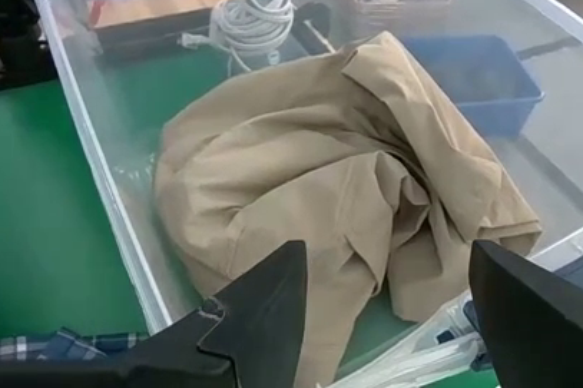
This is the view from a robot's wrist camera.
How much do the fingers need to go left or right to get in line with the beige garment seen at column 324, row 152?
Left 37 millimetres.
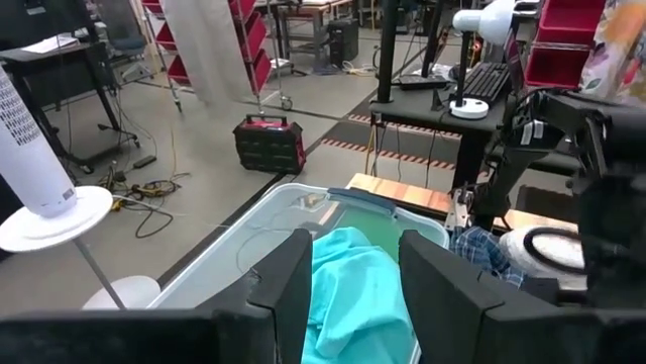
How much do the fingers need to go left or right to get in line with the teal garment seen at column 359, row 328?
Right 35 millimetres.
